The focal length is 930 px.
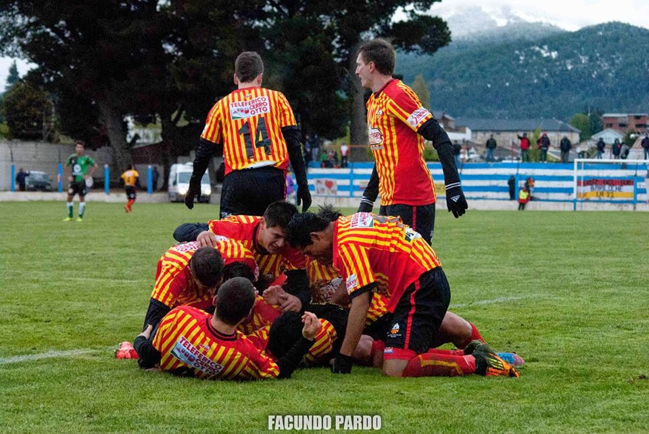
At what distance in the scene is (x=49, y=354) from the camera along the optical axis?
6449mm

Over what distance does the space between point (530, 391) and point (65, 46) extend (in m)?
51.2

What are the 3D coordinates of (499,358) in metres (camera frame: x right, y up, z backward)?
(1.10, -0.89, -5.80)

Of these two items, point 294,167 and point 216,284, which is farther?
point 294,167

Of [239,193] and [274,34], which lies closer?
[239,193]

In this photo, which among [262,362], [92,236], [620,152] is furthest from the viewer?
[620,152]

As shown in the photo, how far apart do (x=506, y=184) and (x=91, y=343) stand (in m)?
36.1

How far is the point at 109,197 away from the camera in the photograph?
4859 cm

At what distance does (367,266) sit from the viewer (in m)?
5.75

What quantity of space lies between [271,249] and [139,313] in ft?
9.32

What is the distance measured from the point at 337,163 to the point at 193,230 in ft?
145

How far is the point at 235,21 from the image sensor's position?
48.5 m

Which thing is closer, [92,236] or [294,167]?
[294,167]

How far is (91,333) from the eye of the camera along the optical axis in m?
7.44

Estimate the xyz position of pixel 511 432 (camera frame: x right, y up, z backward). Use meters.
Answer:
(0.84, -0.97, -4.16)

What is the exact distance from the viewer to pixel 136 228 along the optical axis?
22016 mm

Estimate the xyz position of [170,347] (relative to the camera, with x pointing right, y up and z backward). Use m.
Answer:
(-0.92, -0.78, -5.56)

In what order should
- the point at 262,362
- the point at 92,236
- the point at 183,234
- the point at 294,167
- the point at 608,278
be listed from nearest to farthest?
the point at 262,362 → the point at 183,234 → the point at 294,167 → the point at 608,278 → the point at 92,236

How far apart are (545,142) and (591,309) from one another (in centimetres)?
3771

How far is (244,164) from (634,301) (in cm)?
431

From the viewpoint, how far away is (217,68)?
156 feet

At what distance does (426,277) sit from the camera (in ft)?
19.6

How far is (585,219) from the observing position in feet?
92.9
